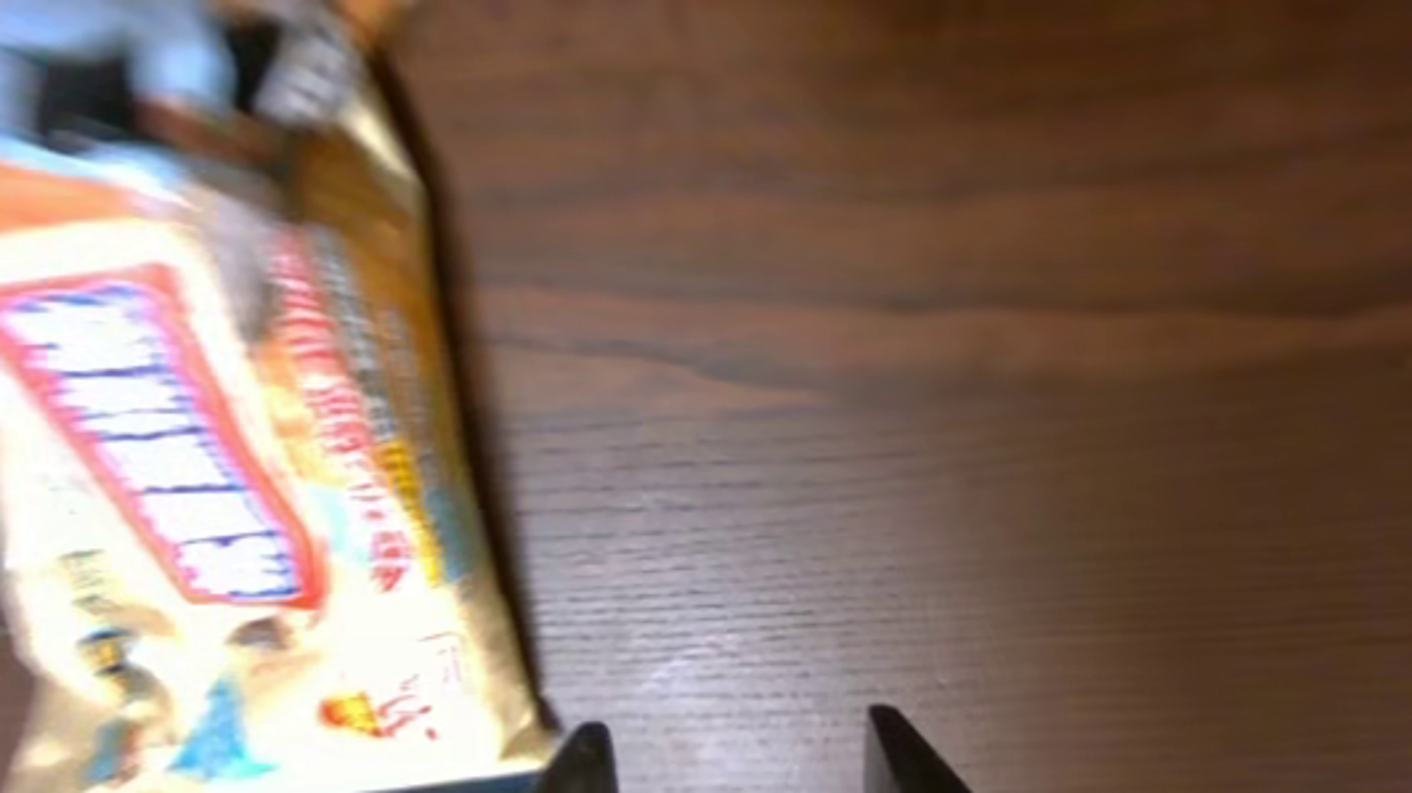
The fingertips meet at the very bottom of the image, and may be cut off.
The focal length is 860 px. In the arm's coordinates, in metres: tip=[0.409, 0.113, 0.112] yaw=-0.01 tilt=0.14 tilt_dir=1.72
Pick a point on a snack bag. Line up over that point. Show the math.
Snack bag: at (152, 226)
Spot straight below the gripper: (732, 465)
Error right in the image: about -0.101 m
Error up in the image: about 0.059 m
Image right, in the arm's axes = (cos(yaw), sin(yaw)) = (cos(-0.01), sin(-0.01)) = (1.000, -0.010)
Image up, in the arm's axes = (-sin(yaw), cos(yaw)) = (0.010, 1.000)
Move = error right * image right + error up * image up = -0.101 * (1.000, -0.010) + 0.059 * (0.010, 1.000) = (-0.100, 0.060) m
New position = tip + move = (0.409, 0.113) + (-0.100, 0.060) = (0.309, 0.173) m
Distance to move = sqrt((-0.100)^2 + 0.060^2) = 0.117 m
Already lined up (within 0.02 m)? 0.117 >= 0.02, so no
